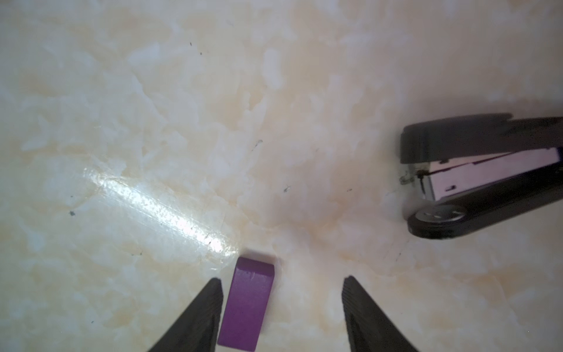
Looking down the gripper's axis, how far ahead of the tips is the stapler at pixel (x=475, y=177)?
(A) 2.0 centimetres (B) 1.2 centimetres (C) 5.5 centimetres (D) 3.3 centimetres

C

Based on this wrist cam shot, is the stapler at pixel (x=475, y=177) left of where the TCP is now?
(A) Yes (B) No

B

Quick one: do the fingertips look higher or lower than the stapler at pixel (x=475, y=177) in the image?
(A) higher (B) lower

B

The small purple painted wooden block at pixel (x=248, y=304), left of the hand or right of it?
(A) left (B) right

A

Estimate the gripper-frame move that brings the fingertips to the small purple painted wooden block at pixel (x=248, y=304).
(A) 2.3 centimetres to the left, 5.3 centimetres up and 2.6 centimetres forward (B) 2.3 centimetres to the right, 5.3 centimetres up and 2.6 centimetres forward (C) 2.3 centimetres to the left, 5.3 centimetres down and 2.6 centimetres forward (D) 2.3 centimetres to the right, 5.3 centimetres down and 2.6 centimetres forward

C

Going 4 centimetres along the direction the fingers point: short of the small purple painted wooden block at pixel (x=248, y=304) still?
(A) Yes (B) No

B

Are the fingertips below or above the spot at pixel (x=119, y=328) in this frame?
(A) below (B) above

B

